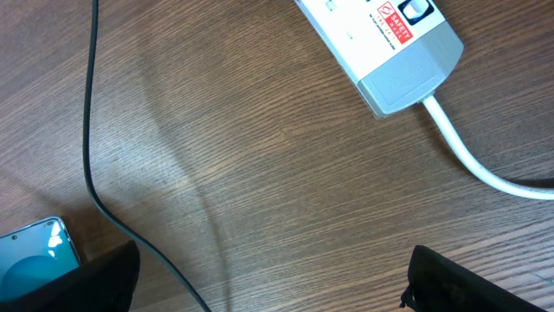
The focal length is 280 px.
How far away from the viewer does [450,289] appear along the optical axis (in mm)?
73

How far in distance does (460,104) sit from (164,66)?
227mm

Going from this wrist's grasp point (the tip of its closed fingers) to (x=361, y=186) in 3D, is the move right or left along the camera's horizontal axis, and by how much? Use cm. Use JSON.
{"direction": "right", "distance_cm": 6.6}

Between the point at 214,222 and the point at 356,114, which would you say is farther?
the point at 214,222

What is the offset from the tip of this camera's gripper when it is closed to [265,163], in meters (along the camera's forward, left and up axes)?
(0.128, 0.007, 0.028)

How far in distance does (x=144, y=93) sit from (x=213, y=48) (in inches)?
2.79

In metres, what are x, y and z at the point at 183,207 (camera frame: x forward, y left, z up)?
(0.240, 0.078, -0.045)

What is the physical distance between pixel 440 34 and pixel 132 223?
28.0cm

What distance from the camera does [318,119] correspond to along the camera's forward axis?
0.696 feet

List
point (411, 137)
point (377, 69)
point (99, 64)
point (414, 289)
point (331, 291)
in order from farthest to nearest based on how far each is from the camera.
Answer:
point (99, 64), point (331, 291), point (411, 137), point (377, 69), point (414, 289)

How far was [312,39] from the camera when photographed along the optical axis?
0.682ft

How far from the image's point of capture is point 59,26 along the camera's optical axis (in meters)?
0.247

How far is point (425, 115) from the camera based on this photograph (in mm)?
198

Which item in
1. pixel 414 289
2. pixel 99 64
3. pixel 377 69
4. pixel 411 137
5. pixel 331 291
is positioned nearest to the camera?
pixel 414 289

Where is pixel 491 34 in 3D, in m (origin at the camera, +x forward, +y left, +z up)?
(0.186, -0.145, 0.081)

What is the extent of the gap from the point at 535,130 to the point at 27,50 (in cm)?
41.5

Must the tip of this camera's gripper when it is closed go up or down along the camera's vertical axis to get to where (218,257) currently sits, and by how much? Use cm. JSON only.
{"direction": "down", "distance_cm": 5.2}

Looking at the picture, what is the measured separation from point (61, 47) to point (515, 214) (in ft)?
1.269

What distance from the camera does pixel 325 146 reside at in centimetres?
21.3

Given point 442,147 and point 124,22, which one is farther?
point 124,22

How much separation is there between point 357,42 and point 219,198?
0.156m

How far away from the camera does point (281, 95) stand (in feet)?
0.707

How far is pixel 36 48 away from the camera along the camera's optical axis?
253 mm

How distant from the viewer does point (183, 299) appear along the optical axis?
24.8cm

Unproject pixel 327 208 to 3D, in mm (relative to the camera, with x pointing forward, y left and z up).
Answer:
(217, -41, -41)

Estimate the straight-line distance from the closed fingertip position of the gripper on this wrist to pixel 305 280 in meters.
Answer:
0.148

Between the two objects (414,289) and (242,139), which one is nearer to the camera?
(414,289)
